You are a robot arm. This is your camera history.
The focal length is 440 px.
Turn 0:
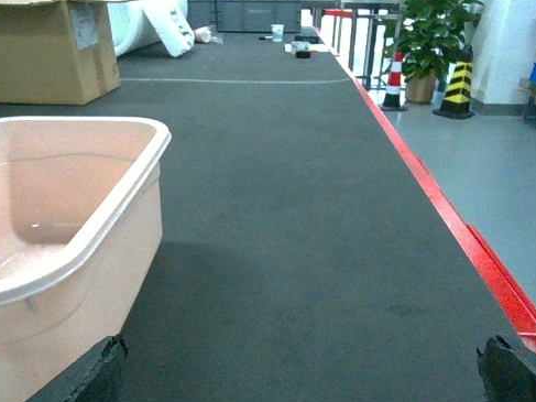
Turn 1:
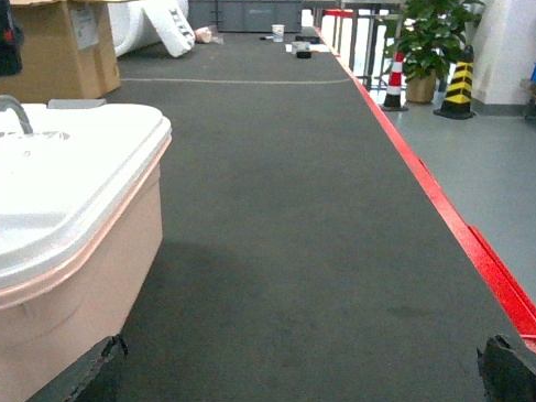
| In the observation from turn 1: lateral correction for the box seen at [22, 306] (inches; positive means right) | -6 |
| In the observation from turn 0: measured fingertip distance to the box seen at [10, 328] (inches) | 9 |
